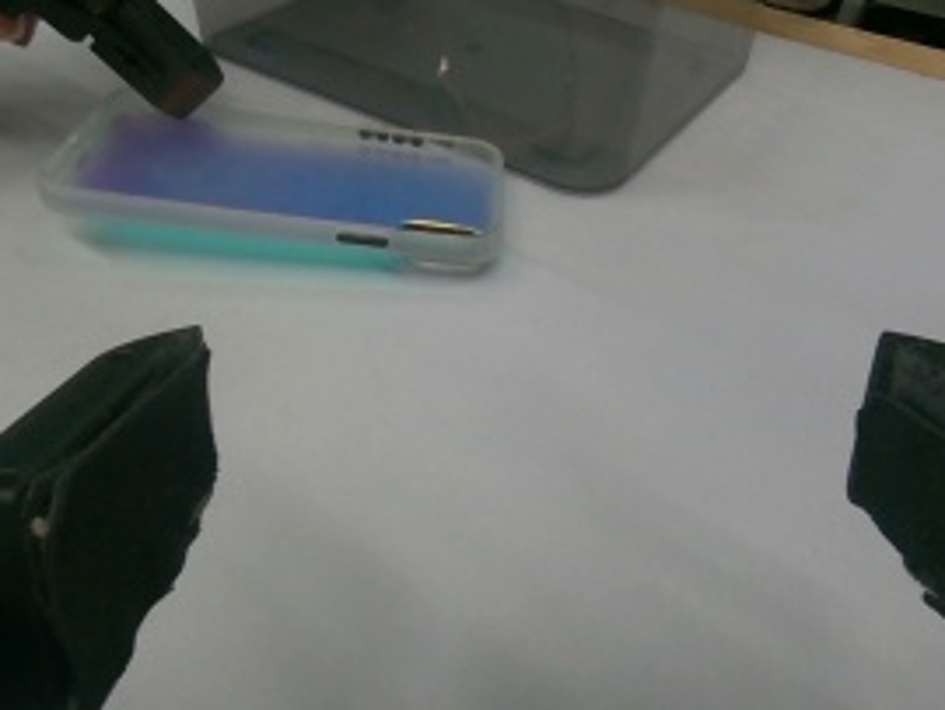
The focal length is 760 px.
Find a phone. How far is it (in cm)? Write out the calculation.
Position in the image: (239, 173)
Opposite edges: (61, 149), (502, 209)
Size in the image = √((502 - 61)² + (209 - 149)²) = 445 px
Physical size ≈ 15.5 cm
Depth = focal length × physical size / size in the image = 760 × 15.5 / 445 = 26.5 cm
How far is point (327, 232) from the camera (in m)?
0.25
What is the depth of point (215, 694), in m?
0.15
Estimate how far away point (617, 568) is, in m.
0.17
